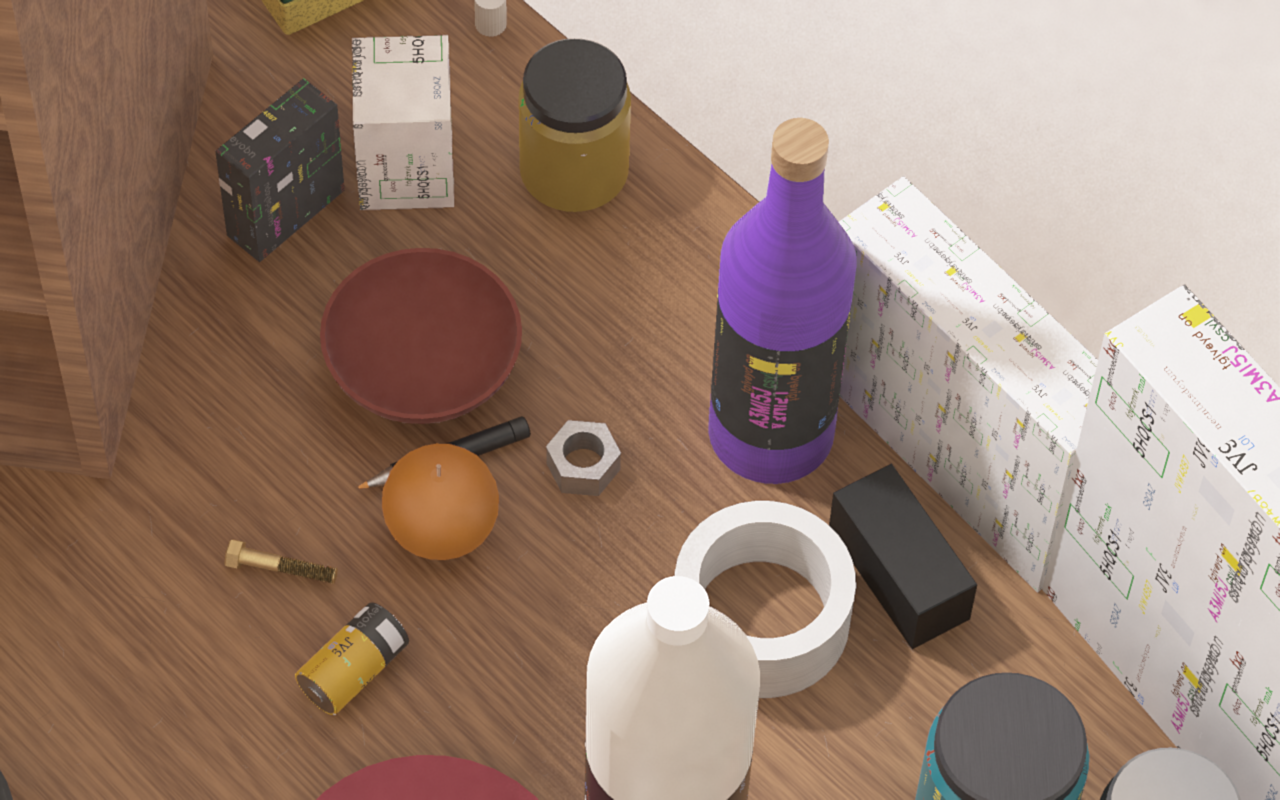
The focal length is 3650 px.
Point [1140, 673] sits 6.8 ft from the camera.
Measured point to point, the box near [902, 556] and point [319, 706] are 1.1 ft apart.
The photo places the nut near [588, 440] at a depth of 7.2 ft.
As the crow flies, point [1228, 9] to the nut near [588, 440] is 4.0 ft.
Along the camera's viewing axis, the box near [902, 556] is 6.9 ft out.
